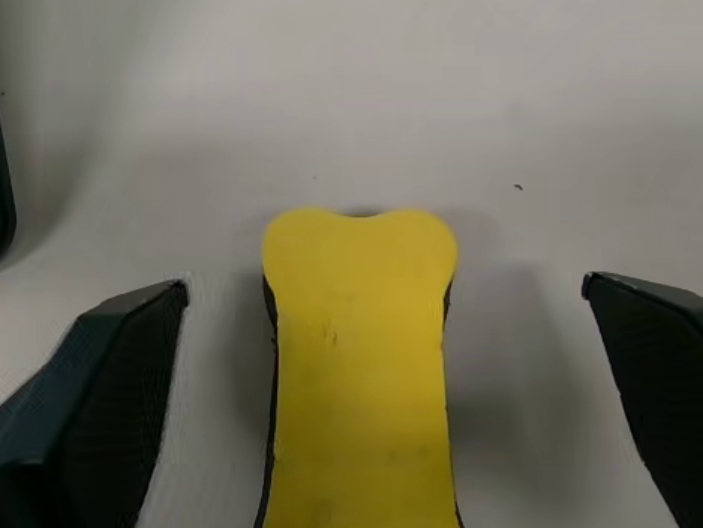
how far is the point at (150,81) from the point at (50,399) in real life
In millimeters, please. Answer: 78 mm
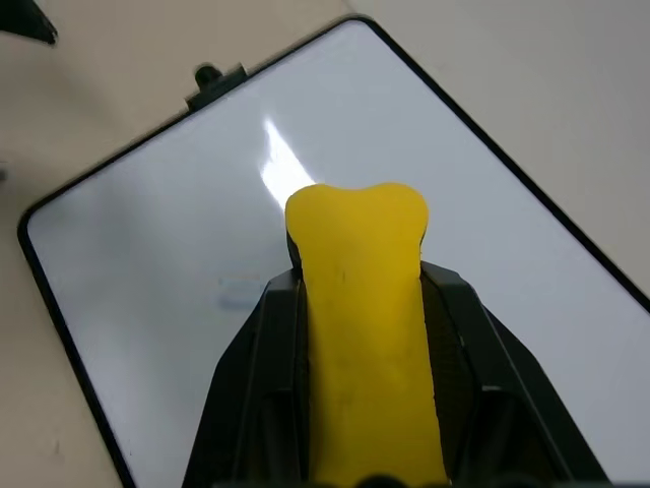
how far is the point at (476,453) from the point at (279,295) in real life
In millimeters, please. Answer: 44 mm
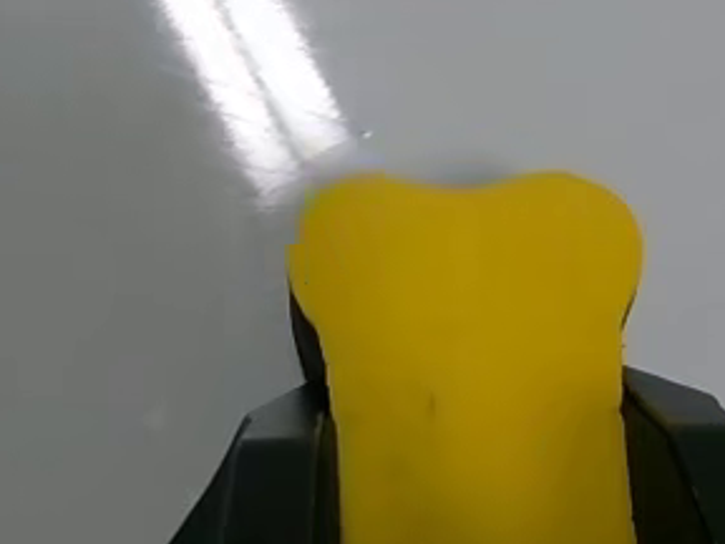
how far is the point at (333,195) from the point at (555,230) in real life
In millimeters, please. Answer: 21 mm
